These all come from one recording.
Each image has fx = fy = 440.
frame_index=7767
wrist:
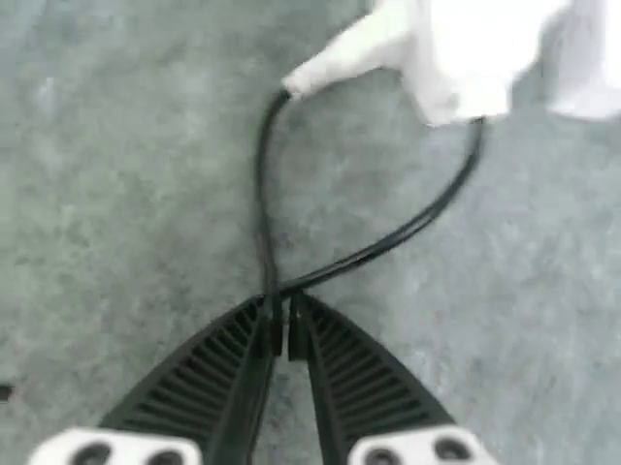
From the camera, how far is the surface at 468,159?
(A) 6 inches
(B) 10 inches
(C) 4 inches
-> A
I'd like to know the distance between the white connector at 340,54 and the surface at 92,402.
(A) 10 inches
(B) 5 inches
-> B
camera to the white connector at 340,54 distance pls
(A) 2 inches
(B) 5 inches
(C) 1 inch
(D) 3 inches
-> B
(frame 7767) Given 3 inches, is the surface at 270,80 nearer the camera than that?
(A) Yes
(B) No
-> B
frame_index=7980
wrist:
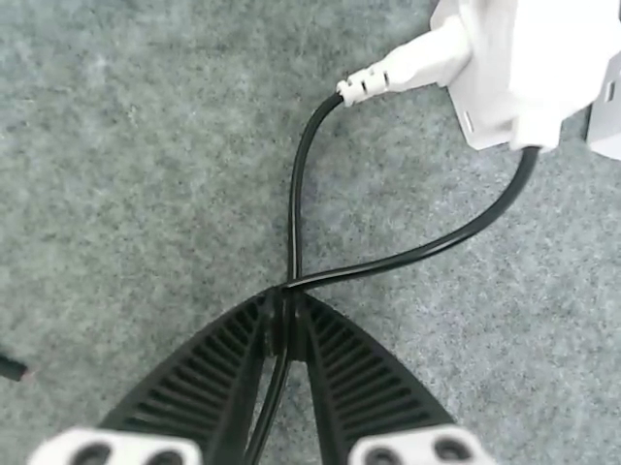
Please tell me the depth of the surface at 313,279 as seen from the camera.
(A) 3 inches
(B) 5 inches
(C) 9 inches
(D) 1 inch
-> B
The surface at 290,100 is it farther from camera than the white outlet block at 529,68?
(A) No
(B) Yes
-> B
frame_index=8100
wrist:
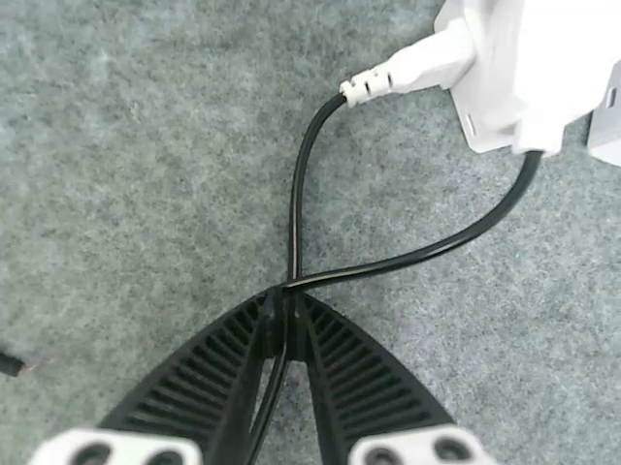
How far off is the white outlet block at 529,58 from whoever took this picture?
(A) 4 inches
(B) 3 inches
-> A
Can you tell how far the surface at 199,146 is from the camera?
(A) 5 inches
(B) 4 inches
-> A
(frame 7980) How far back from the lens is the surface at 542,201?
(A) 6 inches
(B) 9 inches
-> A
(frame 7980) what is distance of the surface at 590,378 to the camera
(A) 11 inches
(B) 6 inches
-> B
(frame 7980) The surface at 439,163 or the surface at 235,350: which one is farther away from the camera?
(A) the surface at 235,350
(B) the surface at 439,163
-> B
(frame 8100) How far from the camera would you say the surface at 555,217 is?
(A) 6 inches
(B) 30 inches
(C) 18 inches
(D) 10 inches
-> A
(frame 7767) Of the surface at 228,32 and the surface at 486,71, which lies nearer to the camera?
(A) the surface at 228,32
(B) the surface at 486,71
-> B
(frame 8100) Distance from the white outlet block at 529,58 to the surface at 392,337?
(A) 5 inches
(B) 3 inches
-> B
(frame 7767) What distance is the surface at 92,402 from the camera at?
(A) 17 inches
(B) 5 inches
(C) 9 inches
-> B
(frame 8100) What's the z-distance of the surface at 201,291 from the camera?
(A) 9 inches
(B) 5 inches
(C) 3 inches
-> B
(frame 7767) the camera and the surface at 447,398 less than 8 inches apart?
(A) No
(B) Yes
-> B
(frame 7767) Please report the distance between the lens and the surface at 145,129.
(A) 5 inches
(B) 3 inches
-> A
